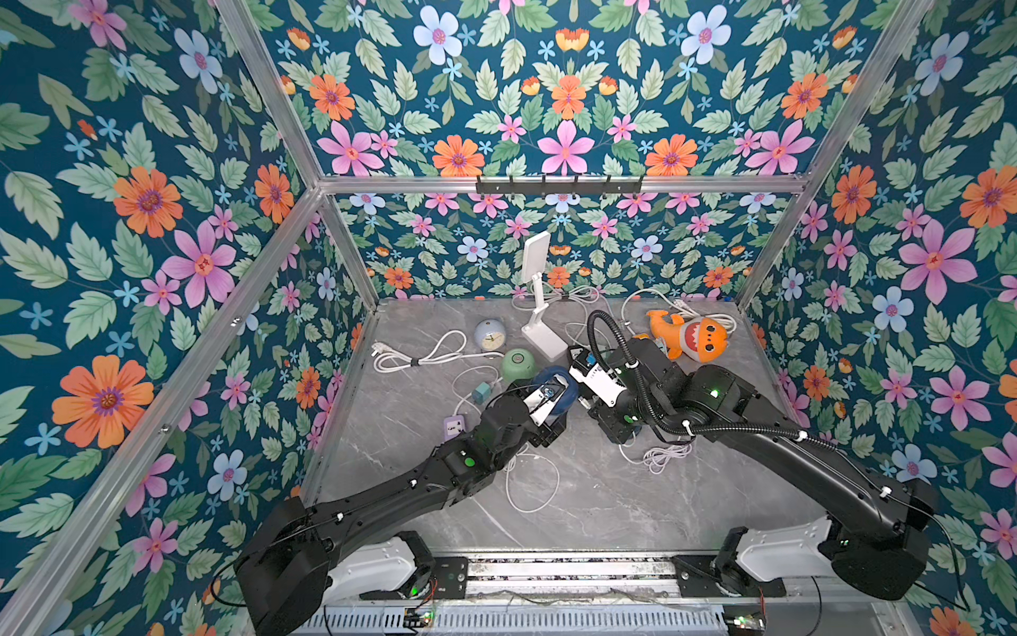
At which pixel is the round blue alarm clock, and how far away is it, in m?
(490, 334), 1.043 m
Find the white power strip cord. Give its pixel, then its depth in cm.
(682, 307), 117.9 cm
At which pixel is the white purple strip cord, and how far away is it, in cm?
(451, 346), 111.6 cm
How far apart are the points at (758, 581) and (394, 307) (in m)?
1.117
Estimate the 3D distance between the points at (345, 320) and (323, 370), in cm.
17.6
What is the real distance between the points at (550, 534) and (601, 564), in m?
0.116
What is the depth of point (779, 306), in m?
1.100
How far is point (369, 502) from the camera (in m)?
0.477
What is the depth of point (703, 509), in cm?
83.9
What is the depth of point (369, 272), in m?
1.181
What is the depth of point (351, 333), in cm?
116.2
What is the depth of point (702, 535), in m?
0.805
